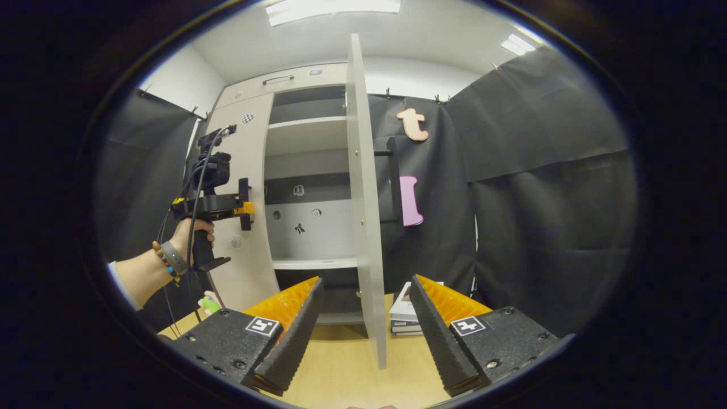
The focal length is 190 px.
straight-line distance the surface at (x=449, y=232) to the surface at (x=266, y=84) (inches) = 47
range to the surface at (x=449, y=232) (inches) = 39
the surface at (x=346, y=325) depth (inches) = 22
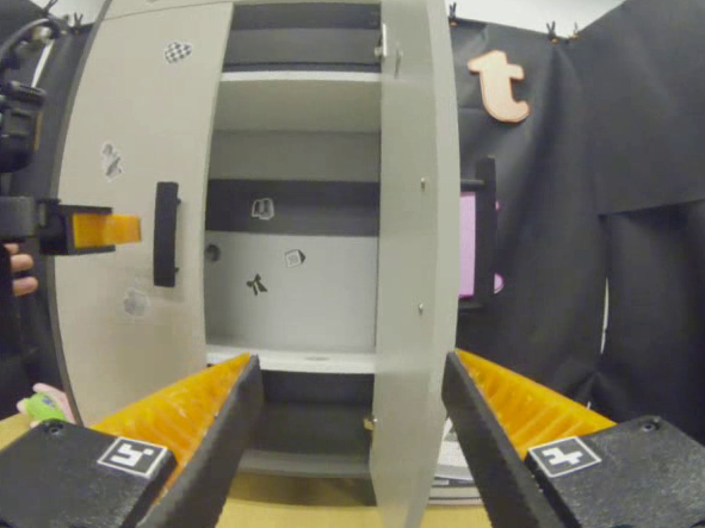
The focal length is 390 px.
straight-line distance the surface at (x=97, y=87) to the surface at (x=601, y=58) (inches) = 51
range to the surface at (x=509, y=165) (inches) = 39
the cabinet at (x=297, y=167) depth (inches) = 30
